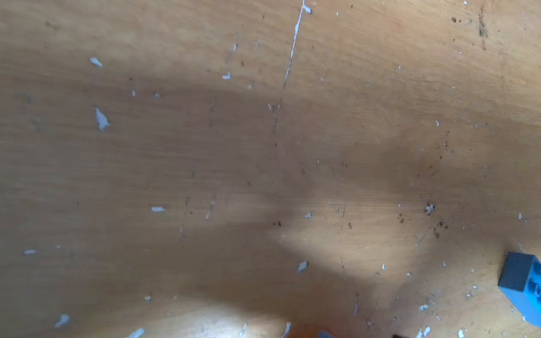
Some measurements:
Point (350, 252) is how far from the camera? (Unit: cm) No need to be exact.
I'd estimate 16cm.
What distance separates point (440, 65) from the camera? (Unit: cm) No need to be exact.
21cm.
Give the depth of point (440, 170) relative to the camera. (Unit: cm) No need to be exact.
About 20cm.
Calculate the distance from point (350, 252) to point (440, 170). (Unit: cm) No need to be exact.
The distance is about 9cm.
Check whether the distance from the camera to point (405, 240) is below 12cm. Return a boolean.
False
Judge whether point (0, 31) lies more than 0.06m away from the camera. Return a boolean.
True
